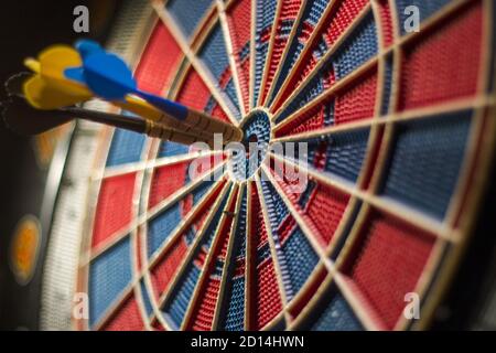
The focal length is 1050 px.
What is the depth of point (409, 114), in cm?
49.0
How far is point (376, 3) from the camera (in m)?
0.523
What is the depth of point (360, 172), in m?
0.512
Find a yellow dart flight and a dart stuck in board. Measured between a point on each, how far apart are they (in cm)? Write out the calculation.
Yellow dart flight: at (54, 79), depth ≈ 52.8 cm
Dart stuck in board: at (111, 86), depth ≈ 51.6 cm
Gap in the image plane ≈ 3.1 cm
Depth gap = 52.8 - 51.6 = 1.2 cm
Distance = √(gap in the image plane² + depth gap²) = √(3.1² + 1.2²) = 3.3 cm
